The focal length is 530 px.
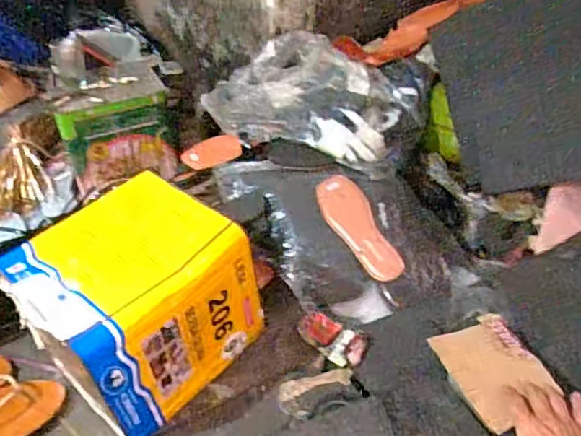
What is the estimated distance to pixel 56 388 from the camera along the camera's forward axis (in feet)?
2.575

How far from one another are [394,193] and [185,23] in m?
0.933

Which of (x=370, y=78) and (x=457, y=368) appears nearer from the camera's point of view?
(x=457, y=368)

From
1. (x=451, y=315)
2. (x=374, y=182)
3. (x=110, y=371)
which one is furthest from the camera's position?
(x=374, y=182)

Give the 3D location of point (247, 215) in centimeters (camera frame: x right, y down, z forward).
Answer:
(-8.2, -0.5, 100.7)

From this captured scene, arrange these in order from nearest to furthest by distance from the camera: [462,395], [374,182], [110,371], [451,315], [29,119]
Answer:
[110,371]
[462,395]
[451,315]
[374,182]
[29,119]

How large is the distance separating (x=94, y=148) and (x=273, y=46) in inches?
17.60

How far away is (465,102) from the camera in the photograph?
1111mm

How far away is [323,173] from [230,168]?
0.190 metres

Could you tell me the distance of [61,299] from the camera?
64.4 centimetres

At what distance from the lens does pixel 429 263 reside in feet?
3.046

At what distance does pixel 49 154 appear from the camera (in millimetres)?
1326

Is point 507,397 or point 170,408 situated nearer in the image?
point 507,397

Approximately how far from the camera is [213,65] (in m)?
1.495

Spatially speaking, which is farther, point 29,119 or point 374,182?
point 29,119

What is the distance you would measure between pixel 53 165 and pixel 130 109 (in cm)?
28.9

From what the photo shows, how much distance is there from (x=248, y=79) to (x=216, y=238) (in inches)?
24.73

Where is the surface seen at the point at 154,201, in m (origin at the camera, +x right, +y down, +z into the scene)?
(-0.195, -0.024, 0.764)

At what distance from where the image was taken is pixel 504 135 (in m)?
1.069

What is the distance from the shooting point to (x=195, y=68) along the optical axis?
5.146 ft

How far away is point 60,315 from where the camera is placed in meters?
0.613

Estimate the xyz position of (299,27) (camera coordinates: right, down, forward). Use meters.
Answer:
(0.019, -0.419, 1.172)

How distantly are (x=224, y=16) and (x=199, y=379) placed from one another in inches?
37.77
